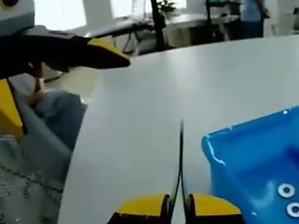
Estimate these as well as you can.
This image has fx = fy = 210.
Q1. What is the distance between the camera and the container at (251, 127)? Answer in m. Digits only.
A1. 0.166

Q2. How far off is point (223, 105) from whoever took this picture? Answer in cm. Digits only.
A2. 30.5

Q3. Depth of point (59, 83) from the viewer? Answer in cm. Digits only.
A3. 342.3

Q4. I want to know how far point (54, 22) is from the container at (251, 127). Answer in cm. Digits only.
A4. 466.4

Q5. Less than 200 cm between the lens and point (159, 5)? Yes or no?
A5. no

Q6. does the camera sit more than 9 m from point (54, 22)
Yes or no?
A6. no

